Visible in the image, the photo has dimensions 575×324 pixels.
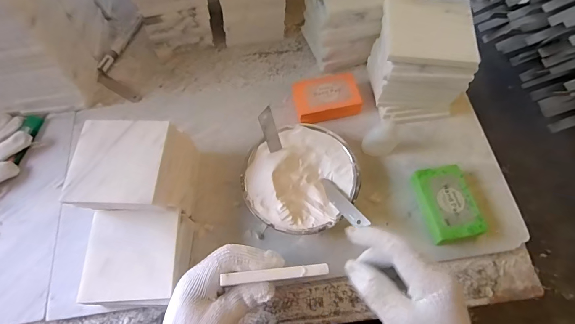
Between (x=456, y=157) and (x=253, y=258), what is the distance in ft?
1.091

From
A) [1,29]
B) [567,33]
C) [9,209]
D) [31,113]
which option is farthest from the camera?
[567,33]

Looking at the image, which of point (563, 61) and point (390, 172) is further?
point (563, 61)

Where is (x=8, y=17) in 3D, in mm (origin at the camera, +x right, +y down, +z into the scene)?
(-332, -171, 398)

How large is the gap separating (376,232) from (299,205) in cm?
13.9

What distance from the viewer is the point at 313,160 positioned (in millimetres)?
453

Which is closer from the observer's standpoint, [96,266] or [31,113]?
[96,266]

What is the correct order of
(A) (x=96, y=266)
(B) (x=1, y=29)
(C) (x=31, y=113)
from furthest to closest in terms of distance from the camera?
(C) (x=31, y=113) > (B) (x=1, y=29) > (A) (x=96, y=266)

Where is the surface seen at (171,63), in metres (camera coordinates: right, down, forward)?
(-0.202, -0.171, 0.584)

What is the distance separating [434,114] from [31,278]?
1.927ft

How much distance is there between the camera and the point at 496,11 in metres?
1.476

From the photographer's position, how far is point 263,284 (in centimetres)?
31.7

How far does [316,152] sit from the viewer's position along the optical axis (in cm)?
45.5

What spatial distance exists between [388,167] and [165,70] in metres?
0.404

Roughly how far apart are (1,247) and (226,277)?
0.356 m

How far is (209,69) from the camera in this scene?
579mm

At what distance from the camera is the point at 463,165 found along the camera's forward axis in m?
0.478

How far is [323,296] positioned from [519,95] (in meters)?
1.458

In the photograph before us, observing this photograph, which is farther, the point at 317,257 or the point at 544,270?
the point at 544,270

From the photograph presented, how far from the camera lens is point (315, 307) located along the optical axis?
1.352ft

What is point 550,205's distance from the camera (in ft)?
4.536

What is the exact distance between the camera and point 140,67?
1.912ft

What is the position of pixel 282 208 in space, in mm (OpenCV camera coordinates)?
(-6, 57, 410)
